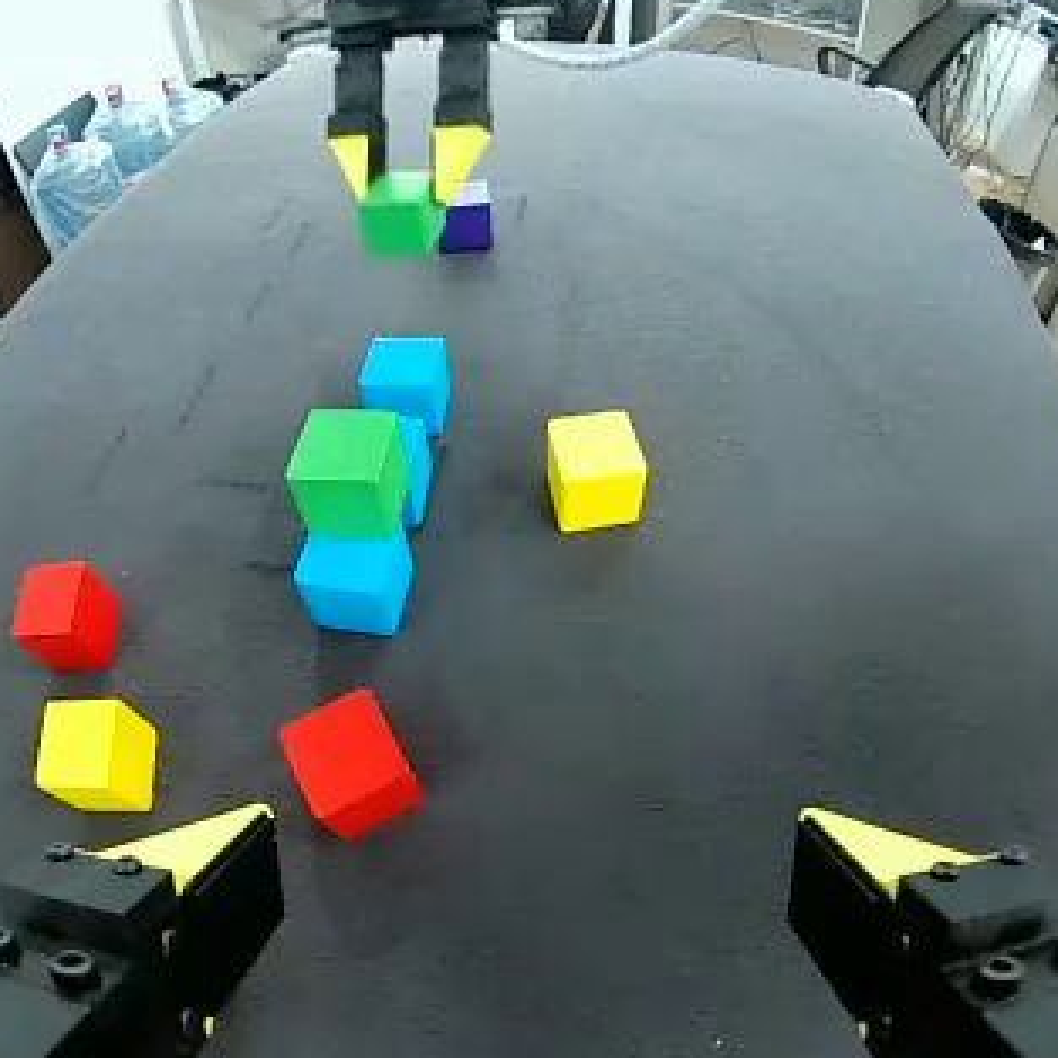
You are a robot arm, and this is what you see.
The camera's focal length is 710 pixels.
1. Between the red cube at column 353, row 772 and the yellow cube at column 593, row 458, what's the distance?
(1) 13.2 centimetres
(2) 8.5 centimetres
1
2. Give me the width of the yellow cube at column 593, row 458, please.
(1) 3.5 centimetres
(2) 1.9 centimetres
1
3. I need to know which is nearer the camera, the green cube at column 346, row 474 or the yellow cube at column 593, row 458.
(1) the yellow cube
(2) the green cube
2
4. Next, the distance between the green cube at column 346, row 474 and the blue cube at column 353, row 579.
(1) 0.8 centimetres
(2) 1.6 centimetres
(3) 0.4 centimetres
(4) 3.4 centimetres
4
